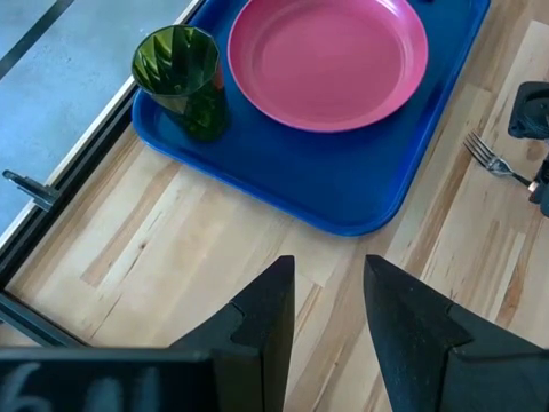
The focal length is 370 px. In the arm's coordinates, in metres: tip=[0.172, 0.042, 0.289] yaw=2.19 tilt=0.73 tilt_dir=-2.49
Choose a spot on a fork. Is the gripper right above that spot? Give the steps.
Fork: pixel (492, 161)
Spot straight below the gripper: (319, 333)
Error right in the picture ≈ 0.215 m
Error up in the picture ≈ 0.198 m
Picture right, in the arm's axes = (cos(yaw), sin(yaw)) = (cos(2.19), sin(2.19)) = (-0.580, 0.814)
Picture up, in the arm's axes = (-sin(yaw), cos(yaw)) = (-0.814, -0.580)
Move = error right * picture right + error up * picture up = 0.215 * (-0.580, 0.814) + 0.198 * (-0.814, -0.580) = (-0.286, 0.060) m
Goal = tip + move = (0.172, 0.042) + (-0.286, 0.060) = (-0.114, 0.102) m
Length of the move = sqrt((-0.286)^2 + 0.060^2) = 0.292 m
Lined up (within 0.02 m)? 0.292 >= 0.02, so no
